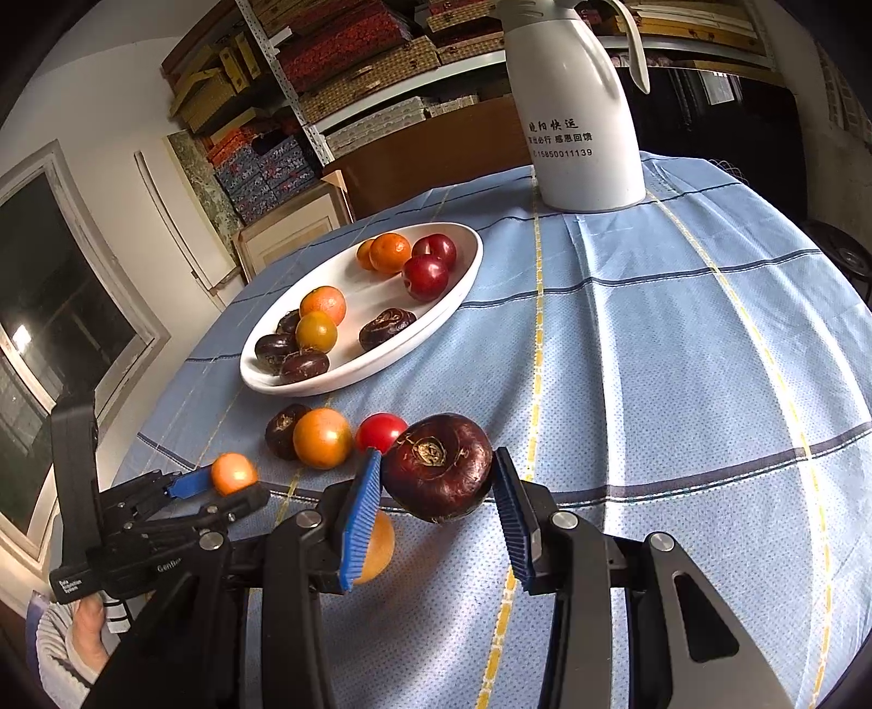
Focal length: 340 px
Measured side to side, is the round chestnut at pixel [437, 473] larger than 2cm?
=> yes
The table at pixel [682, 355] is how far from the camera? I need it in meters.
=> The table at pixel [682, 355] sits about 0.159m away.
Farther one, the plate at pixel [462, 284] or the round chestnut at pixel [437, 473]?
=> The more distant is the plate.
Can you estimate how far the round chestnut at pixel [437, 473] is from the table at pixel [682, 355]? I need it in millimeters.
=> Looks like 158mm.
